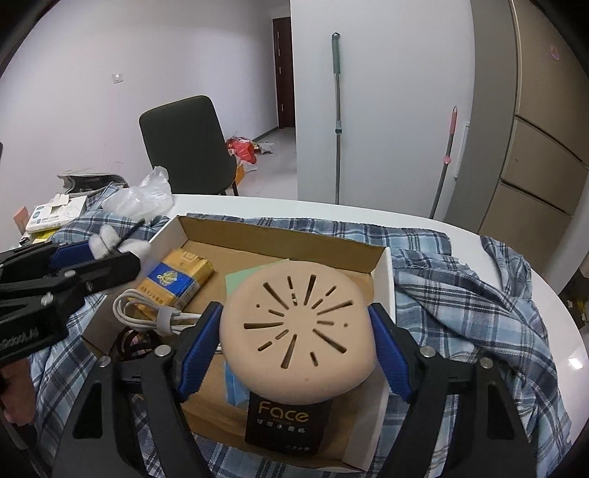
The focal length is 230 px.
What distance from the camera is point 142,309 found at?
0.557 feet

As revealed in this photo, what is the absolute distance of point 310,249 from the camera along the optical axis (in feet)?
0.728

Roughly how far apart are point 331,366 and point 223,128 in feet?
9.200

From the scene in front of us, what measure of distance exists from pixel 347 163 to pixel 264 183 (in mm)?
1063

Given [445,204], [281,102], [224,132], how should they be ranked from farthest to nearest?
1. [281,102]
2. [224,132]
3. [445,204]

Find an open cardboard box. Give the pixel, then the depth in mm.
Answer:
(383, 272), 185 mm

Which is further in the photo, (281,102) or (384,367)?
(281,102)

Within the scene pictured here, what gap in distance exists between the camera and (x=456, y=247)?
0.256 metres

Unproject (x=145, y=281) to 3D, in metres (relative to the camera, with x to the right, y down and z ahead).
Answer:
(-0.153, 0.037, 0.197)

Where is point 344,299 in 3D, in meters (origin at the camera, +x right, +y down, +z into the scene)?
(0.026, 0.027, 0.111)

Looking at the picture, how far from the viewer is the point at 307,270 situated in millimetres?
126

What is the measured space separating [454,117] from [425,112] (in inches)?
12.58

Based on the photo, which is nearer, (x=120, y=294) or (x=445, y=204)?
(x=120, y=294)

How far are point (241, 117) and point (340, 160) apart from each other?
82.35 inches

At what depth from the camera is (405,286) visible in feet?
0.655

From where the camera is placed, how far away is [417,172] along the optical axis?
106.5cm

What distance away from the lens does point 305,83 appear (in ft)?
3.167

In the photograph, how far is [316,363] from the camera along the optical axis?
0.088 m
